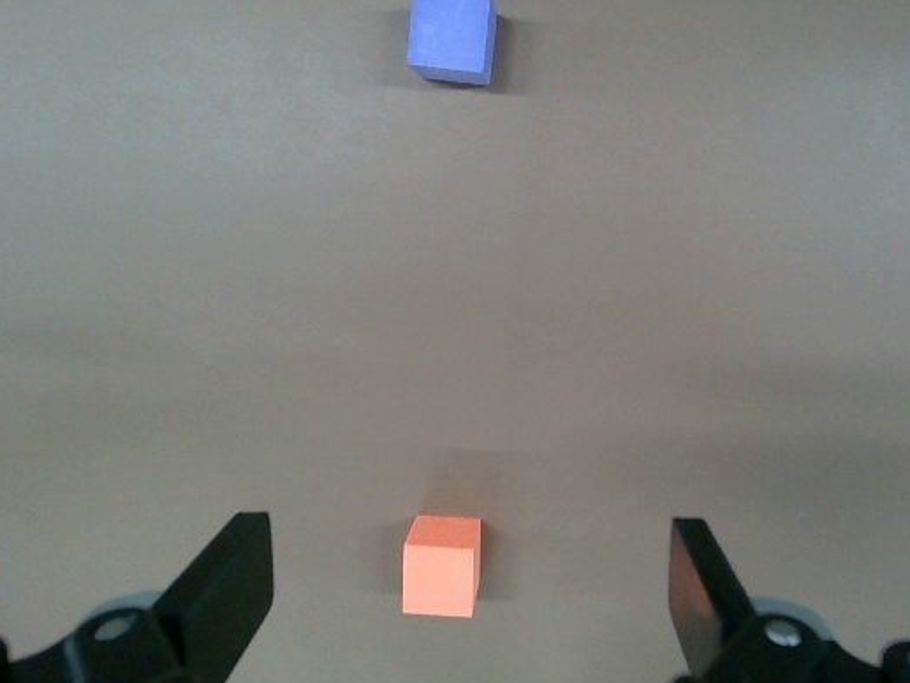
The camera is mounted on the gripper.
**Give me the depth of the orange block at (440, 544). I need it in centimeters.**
58cm.

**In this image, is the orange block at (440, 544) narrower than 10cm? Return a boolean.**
True

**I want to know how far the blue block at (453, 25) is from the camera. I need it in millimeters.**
521mm.

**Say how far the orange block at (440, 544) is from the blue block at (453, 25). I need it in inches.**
17in.

